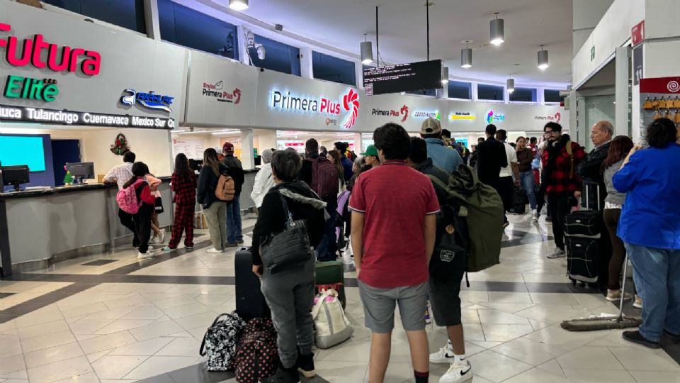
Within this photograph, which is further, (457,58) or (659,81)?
(457,58)

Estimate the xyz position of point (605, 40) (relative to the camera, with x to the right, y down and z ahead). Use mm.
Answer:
(3393, -1934, 6000)

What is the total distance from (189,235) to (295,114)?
5.65 m

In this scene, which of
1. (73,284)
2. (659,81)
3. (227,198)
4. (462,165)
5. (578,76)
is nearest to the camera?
(462,165)

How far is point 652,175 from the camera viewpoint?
118 inches

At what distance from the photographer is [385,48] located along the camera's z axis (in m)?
14.4

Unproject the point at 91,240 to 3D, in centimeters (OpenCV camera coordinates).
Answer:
(-383, 76, 724)

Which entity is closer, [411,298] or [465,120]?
[411,298]

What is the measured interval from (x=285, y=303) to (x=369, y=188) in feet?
3.05

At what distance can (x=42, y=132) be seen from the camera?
8.79m

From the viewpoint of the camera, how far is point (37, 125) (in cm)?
740

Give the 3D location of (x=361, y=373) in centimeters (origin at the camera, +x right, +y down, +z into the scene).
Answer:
(14, 114, 293)

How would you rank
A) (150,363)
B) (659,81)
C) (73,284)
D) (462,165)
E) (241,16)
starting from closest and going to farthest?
(462,165) < (150,363) < (659,81) < (73,284) < (241,16)

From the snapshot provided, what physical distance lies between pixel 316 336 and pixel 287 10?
855 centimetres

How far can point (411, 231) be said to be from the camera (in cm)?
218

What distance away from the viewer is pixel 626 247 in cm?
326

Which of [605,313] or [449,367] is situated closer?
[449,367]

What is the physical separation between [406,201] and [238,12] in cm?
943

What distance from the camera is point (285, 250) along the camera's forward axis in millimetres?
2529

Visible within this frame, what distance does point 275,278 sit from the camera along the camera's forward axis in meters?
2.63

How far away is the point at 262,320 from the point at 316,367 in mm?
477

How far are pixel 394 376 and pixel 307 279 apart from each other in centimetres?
80

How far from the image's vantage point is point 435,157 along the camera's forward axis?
357 cm
